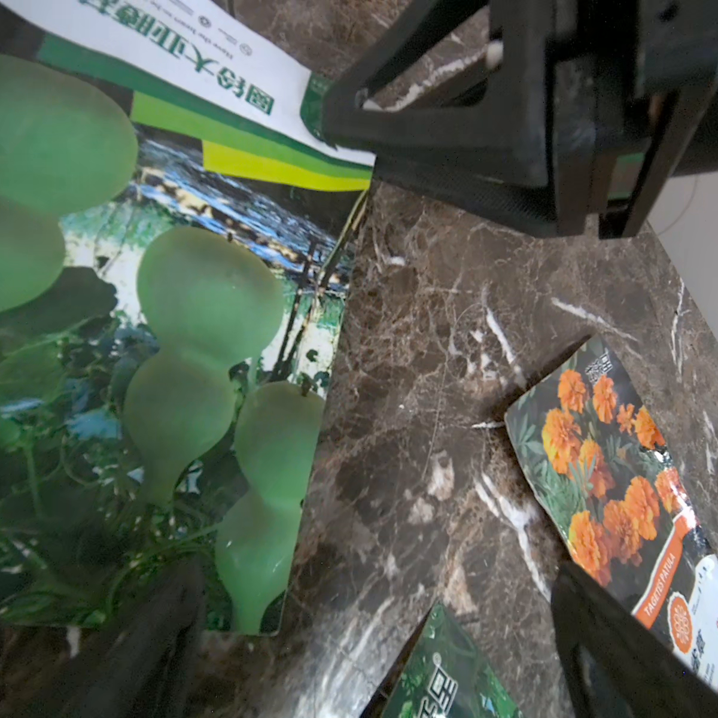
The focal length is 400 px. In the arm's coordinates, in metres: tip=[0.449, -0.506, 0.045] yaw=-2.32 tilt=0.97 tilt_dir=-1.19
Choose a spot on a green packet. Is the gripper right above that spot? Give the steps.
Green packet: pixel (439, 681)
Where the gripper would land: (322, 575)
Gap right in the picture ~ 0.039 m
Gap up in the picture ~ -0.029 m
Picture right, in the arm's axes = (cos(yaw), sin(yaw)) = (cos(-2.32), sin(-2.32)) = (-0.681, -0.732)
Picture up, in the arm's axes = (-sin(yaw), cos(yaw)) = (0.732, -0.681)
Move = gap right * picture right + gap up * picture up = 0.039 * (-0.681, -0.732) + (-0.029) * (0.732, -0.681) = (-0.048, -0.009) m
Goal = tip + move = (0.449, -0.506) + (-0.048, -0.009) = (0.401, -0.515) m
Distance to move = sqrt((-0.048)**2 + (-0.009)**2) = 0.049 m
Lined up (within 0.02 m)? 0.049 >= 0.02, so no
